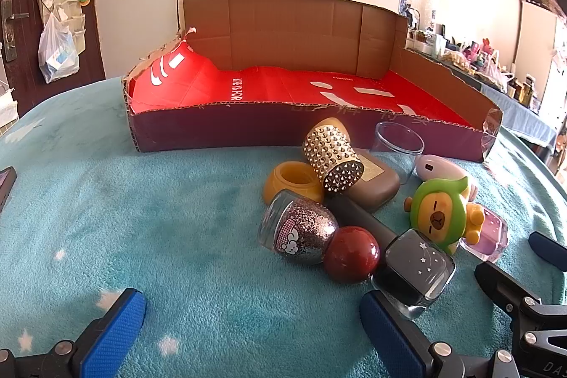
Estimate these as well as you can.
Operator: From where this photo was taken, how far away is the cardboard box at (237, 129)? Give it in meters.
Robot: About 0.182 meters from the camera.
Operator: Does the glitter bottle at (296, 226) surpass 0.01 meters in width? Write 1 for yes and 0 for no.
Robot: 1
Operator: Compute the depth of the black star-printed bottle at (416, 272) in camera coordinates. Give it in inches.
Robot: 3.8 inches from the camera.
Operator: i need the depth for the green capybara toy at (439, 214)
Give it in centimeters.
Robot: It's about 11.4 centimeters away.
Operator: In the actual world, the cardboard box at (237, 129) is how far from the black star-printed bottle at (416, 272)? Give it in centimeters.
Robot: Estimated: 14.9 centimeters.
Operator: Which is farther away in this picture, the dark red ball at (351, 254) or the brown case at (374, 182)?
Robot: That's the brown case.
